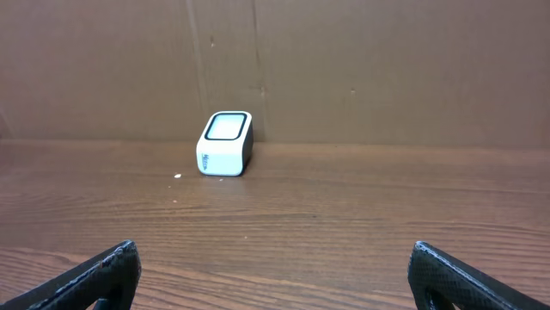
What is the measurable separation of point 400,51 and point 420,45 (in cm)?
3.7

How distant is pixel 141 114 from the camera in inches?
28.08

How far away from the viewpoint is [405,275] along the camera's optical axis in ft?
1.00

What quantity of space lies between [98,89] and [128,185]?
33.9cm

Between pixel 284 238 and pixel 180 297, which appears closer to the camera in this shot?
pixel 180 297

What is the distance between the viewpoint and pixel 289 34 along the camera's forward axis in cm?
56.3

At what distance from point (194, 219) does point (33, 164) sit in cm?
49.9

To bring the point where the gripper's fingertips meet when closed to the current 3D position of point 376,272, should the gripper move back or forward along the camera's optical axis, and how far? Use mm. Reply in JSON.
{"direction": "forward", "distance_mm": 215}

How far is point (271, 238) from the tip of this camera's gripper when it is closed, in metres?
0.29

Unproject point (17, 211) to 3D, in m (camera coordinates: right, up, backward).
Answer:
(-0.433, -0.098, -0.469)

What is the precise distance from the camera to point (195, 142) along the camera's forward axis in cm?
69.9

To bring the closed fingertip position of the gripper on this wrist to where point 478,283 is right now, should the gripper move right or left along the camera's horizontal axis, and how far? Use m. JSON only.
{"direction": "right", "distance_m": 0.049}

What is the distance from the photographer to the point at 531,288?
280 mm

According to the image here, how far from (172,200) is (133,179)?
0.13 metres

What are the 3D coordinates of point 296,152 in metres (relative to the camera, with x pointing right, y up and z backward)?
(0.051, 0.002, -0.605)

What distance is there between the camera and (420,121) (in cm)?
57.7

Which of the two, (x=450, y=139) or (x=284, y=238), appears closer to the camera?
(x=284, y=238)

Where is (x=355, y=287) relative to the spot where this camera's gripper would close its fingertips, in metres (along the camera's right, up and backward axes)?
(0.088, -0.107, -0.200)

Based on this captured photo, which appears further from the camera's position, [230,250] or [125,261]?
[230,250]

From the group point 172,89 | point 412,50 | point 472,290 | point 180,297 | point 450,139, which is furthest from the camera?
point 172,89

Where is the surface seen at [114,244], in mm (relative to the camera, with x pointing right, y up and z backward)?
(-217, -124, -380)

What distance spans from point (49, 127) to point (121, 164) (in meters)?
0.38

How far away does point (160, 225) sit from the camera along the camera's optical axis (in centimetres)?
41.2

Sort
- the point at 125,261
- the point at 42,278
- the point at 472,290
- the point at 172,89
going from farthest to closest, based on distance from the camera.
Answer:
the point at 172,89
the point at 42,278
the point at 125,261
the point at 472,290

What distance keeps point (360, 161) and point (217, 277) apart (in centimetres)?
35.2

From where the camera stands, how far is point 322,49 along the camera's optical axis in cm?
56.2

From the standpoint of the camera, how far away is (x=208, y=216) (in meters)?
0.42
